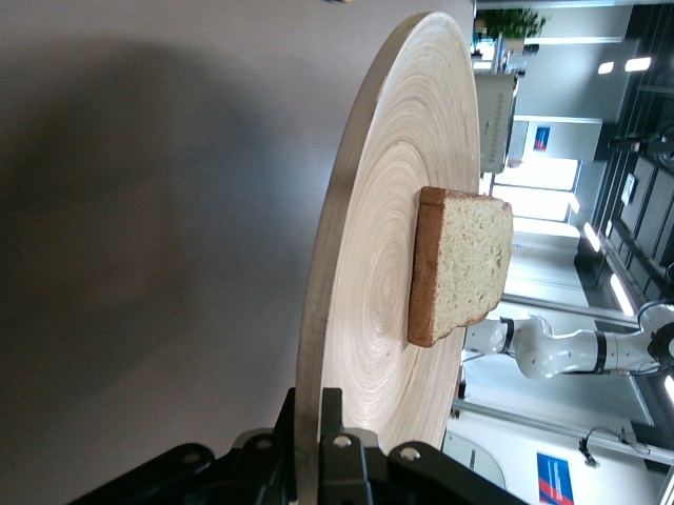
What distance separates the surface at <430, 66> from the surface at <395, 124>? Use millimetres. around 38 millimetres
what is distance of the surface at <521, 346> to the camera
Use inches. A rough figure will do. around 43 inches
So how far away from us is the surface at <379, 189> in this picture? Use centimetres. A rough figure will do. around 22 centimetres
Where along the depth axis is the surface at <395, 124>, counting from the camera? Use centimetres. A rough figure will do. around 22 centimetres
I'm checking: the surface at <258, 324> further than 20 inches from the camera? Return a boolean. false
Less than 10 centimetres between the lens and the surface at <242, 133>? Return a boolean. false
